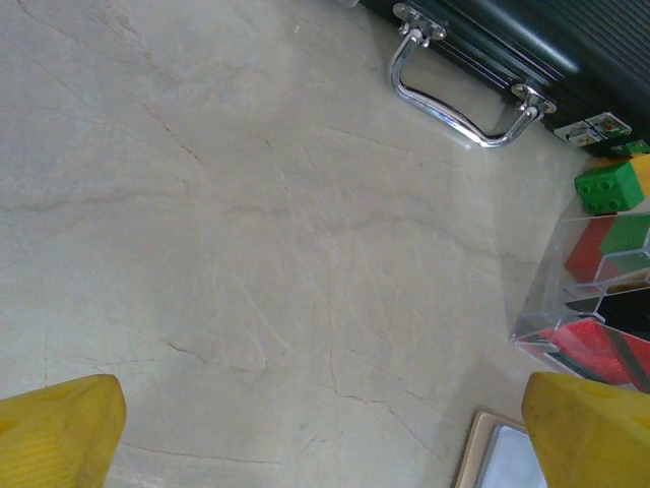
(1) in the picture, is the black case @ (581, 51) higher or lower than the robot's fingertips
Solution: higher
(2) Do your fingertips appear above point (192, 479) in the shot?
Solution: yes
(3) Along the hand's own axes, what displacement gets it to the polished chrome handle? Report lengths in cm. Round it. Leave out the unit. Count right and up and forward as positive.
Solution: +6, +8, +20
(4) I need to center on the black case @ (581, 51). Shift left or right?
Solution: right
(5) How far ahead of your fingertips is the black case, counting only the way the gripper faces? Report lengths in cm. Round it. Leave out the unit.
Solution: 18
